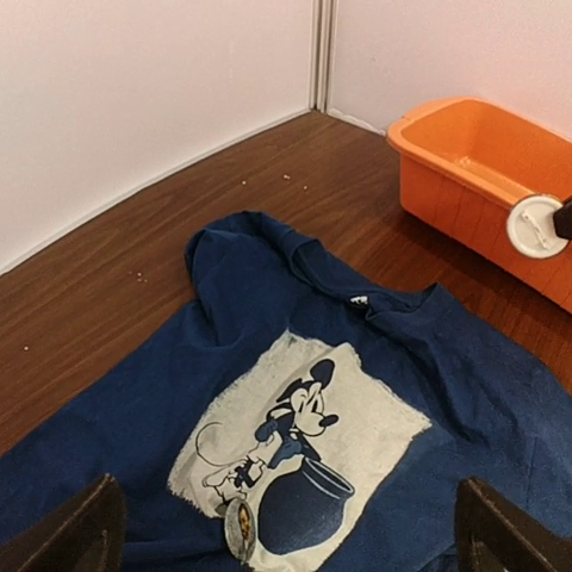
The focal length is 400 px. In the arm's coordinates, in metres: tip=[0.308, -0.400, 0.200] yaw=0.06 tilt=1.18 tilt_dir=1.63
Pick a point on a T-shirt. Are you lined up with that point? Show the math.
T-shirt: pixel (314, 398)
Going straight down, the gripper lands at: (288, 564)
Error right in the picture ≈ 0.019 m
Error up in the picture ≈ 0.126 m
Picture right, in the arm's axes = (cos(yaw), sin(yaw)) = (cos(0.06), sin(0.06)) = (0.998, 0.060)
Picture up, in the arm's axes = (-sin(yaw), cos(yaw)) = (-0.060, 0.998)
Move = error right × picture right + error up × picture up = 0.019 × (0.998, 0.060) + 0.126 × (-0.060, 0.998) = (0.011, 0.127) m
New position = tip + move = (0.308, -0.400) + (0.011, 0.127) = (0.319, -0.273) m
Length of the move = √(0.011² + 0.127²) = 0.127 m
Lined up (within 0.02 m)? 0.127 ≥ 0.02, so no
